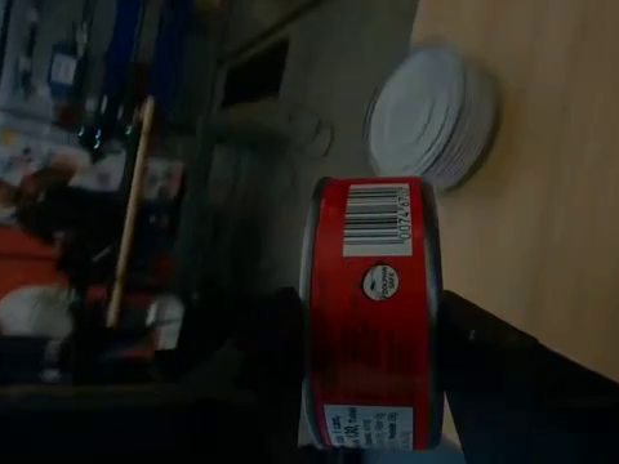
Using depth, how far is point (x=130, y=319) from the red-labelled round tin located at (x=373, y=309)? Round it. Estimated: 240 cm.
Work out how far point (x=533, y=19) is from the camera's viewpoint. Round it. The depth is 21 cm.
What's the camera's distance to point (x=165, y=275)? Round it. Maybe 241 cm.
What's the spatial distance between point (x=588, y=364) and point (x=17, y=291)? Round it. 290 cm
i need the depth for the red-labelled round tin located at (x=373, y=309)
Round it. Roughly 9 cm.
